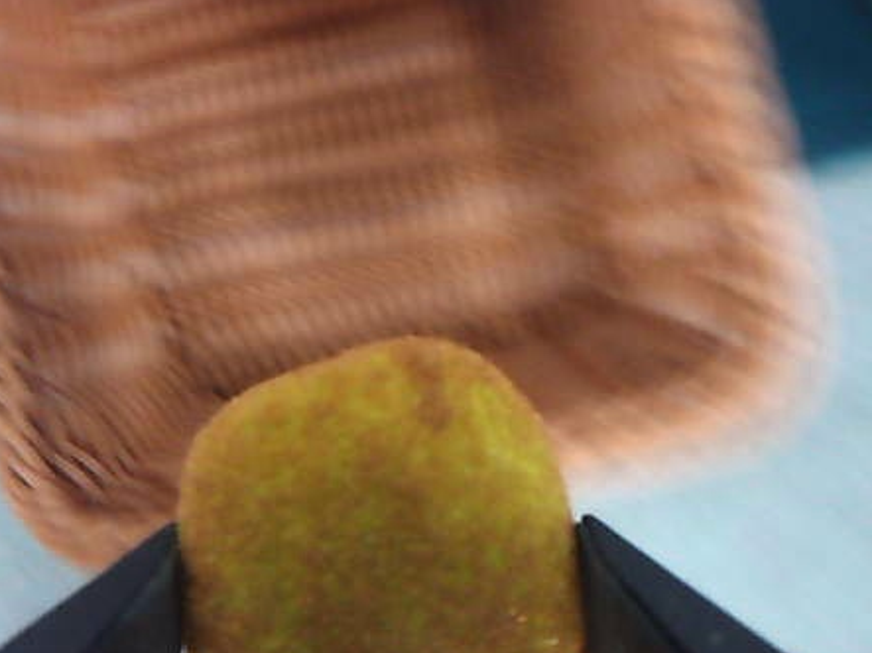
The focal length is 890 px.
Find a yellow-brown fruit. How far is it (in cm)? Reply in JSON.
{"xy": [382, 577], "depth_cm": 10.7}
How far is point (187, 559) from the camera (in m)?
0.11
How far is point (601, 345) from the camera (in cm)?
25.0
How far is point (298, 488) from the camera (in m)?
0.11
